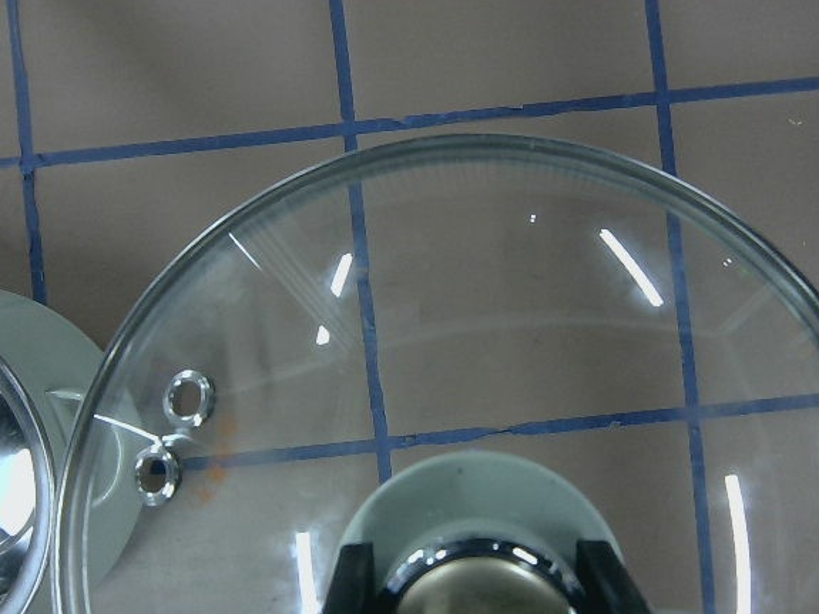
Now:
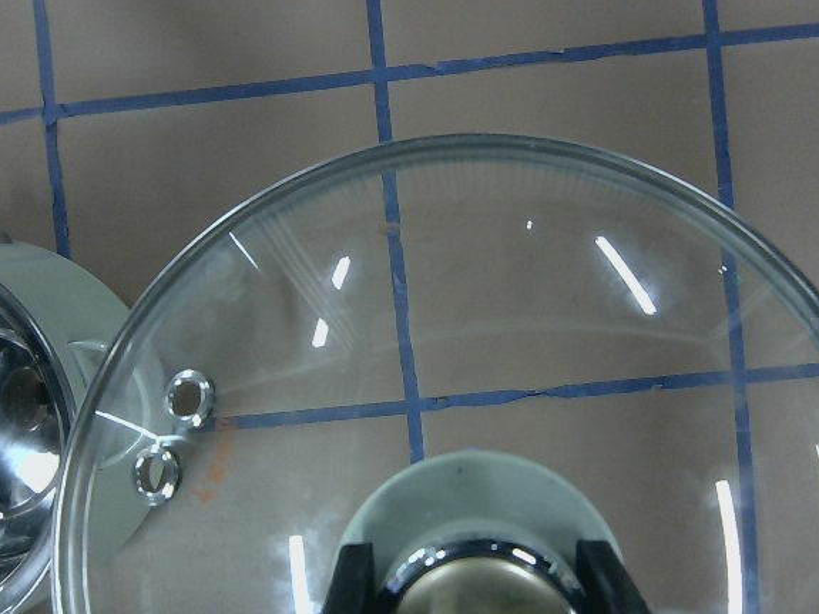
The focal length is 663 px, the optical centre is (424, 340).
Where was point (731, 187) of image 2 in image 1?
[681, 234]
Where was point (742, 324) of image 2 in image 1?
[694, 362]
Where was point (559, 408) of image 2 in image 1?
[523, 444]
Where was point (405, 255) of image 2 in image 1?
[374, 300]
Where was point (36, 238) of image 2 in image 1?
[12, 285]
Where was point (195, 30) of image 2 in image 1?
[171, 84]
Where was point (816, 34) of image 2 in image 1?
[757, 93]
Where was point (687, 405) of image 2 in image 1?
[644, 440]
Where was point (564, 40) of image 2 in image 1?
[523, 97]
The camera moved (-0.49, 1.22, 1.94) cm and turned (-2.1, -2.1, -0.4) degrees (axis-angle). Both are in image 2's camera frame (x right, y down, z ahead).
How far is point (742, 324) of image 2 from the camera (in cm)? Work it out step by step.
In image 1: (694, 362)
Lens distortion: small
With the camera's turn undone = (694, 362) rotated by (2.1, 2.1, 0.4) degrees = (723, 340)
Disparity in x = 723 - 742 = -19 px
Pixels from centre = 723 - 424 = 299 px
Depth = (focal length * move right - pixels from centre * move ahead) / disparity = (663 * (-0.49) - 299 * 1.94) / (-19) = (-324.87 - 580.06) / (-19) = -904.93 / (-19) = 47.6 cm
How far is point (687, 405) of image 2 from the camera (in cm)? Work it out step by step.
In image 1: (644, 440)
Lens distortion: small
With the camera's turn undone = (644, 440) rotated by (2.1, 2.1, 0.4) degrees = (670, 418)
Disparity in x = 670 - 687 = -17 px
Pixels from centre = 670 - 424 = 246 px
Depth = (focal length * move right - pixels from centre * move ahead) / disparity = (663 * (-0.49) - 246 * 1.94) / (-17) = (-324.87 - 477.24) / (-17) = -802.11 / (-17) = 47.2 cm
